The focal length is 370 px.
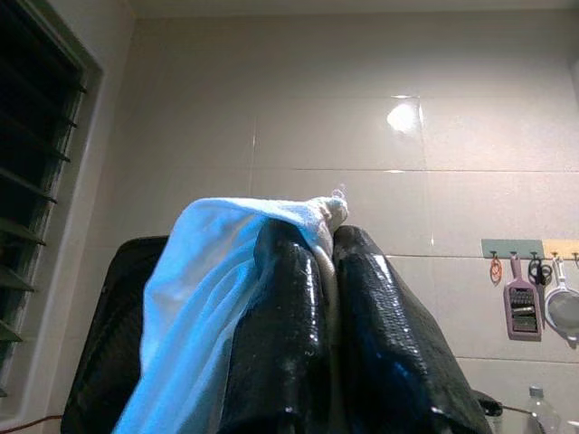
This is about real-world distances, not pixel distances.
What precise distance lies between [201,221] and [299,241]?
0.178 ft

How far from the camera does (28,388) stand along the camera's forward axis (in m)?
0.99

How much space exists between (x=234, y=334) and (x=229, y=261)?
4.1 cm

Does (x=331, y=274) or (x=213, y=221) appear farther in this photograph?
(x=213, y=221)

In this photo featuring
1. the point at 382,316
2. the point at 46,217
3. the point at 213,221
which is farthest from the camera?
the point at 46,217

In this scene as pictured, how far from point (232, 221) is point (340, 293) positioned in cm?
5.2

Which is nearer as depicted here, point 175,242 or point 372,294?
point 372,294

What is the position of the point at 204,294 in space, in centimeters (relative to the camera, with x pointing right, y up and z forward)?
(-2.2, -2.2, 9.6)

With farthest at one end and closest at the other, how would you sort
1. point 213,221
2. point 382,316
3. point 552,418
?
point 552,418, point 213,221, point 382,316

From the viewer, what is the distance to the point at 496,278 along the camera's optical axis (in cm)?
106.7

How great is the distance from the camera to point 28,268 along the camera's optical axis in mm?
1090

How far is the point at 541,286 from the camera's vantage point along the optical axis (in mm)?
1055

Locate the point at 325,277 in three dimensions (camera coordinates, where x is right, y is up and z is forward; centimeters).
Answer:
(0.7, -1.3, 7.3)

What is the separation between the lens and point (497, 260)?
1085 millimetres

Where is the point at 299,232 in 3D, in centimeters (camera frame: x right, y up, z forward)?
(0.3, -0.5, 7.9)

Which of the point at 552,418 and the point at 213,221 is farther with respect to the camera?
the point at 552,418

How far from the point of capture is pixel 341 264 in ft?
0.24

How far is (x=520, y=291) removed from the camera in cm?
105.8

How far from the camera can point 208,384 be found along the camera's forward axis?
0.07 m

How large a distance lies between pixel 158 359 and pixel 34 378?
1.23m

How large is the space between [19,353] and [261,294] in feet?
4.22

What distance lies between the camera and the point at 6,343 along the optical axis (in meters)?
1.02
